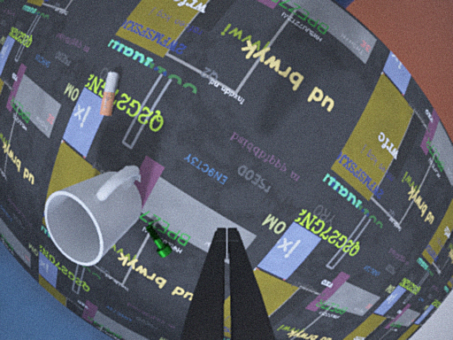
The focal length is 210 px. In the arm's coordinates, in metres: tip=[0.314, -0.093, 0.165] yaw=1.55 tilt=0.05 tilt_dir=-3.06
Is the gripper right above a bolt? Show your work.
Bolt: pixel (162, 247)
Spot straight below the gripper: (227, 193)
Error right in the picture ≈ -0.078 m
Error up in the picture ≈ -0.065 m
Picture right, in the arm's axes = (cos(yaw), sin(yaw)) = (cos(1.55), sin(1.55)) = (0.021, 1.000)
Picture up, in the arm's axes = (-sin(yaw), cos(yaw)) = (-1.000, 0.021)
Move = error right × picture right + error up × picture up = -0.078 × (0.021, 1.000) + (-0.065) × (-1.000, 0.021) = (0.063, -0.079) m
New position = tip + move = (0.314, -0.093) + (0.063, -0.079) = (0.377, -0.172) m
Distance to move = √(0.063² + (-0.079)²) = 0.101 m
Lined up (within 0.02 m)? 0.101 ≥ 0.02, so no
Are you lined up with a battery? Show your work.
Battery: pixel (109, 94)
Spot straight below the gripper: (227, 193)
Error right in the picture ≈ -0.132 m
Error up in the picture ≈ 0.115 m
Picture right, in the arm's axes = (cos(yaw), sin(yaw)) = (cos(1.55), sin(1.55)) = (0.021, 1.000)
Picture up, in the arm's axes = (-sin(yaw), cos(yaw)) = (-1.000, 0.021)
Move = error right × picture right + error up × picture up = -0.132 × (0.021, 1.000) + 0.115 × (-1.000, 0.021) = (-0.118, -0.130) m
New position = tip + move = (0.314, -0.093) + (-0.118, -0.130) = (0.196, -0.223) m
Distance to move = √((-0.118)² + (-0.130)²) = 0.176 m
Lined up (within 0.02 m)? 0.176 ≥ 0.02, so no
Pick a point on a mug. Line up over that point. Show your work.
Mug: pixel (106, 215)
Spot straight below the gripper: (227, 193)
Error right in the picture ≈ -0.104 m
Error up in the picture ≈ 0.000 m
Picture right, in the arm's axes = (cos(yaw), sin(yaw)) = (cos(1.55), sin(1.55)) = (0.021, 1.000)
Picture up, in the arm's axes = (-sin(yaw), cos(yaw)) = (-1.000, 0.021)
Move = error right × picture right + error up × picture up = -0.104 × (0.021, 1.000) + 0.000 × (-1.000, 0.021) = (-0.002, -0.104) m
New position = tip + move = (0.314, -0.093) + (-0.002, -0.104) = (0.312, -0.197) m
Distance to move = √((-0.002)² + (-0.104)²) = 0.104 m
Lined up to begin with (within 0.02 m)? 0.104 ≥ 0.02, so no
